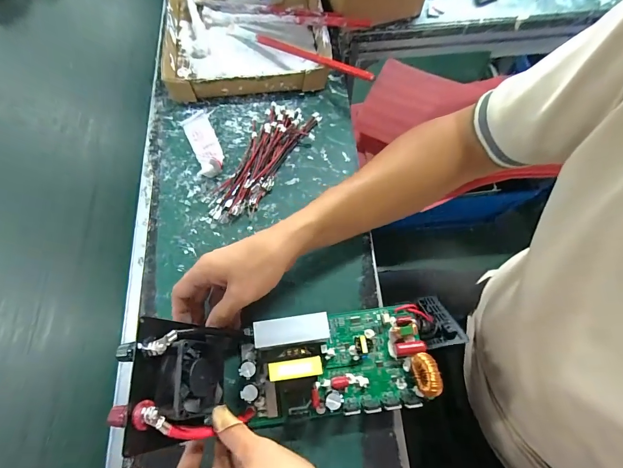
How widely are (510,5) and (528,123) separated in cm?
39.0

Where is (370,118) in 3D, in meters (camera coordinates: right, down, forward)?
(0.181, -0.359, 1.023)

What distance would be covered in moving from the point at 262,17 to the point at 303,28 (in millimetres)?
66

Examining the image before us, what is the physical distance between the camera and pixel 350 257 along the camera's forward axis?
1.254 feet

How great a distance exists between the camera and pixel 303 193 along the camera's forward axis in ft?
1.343

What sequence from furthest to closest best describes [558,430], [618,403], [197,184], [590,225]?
[197,184]
[558,430]
[590,225]
[618,403]

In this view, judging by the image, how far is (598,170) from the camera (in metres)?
0.244

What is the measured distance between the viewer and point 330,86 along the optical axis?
18.91 inches

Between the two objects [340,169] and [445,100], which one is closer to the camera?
[340,169]

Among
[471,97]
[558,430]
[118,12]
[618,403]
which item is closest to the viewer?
[618,403]

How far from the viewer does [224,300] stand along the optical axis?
11.52 inches

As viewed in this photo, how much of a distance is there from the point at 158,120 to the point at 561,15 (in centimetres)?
64.6

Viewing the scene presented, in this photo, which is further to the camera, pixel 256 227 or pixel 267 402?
pixel 256 227

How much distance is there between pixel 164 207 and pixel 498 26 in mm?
581

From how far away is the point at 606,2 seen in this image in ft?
1.780

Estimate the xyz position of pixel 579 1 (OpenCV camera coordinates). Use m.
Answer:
(0.423, -0.367, 0.539)

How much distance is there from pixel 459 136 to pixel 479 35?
32.6cm

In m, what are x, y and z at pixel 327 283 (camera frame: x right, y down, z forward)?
(0.018, 0.057, 0.372)

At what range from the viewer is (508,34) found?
55.7cm

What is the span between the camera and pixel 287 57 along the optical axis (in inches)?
18.83

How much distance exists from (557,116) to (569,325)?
0.553ft

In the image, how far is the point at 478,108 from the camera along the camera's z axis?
0.330 meters

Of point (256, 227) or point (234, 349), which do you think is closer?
point (234, 349)
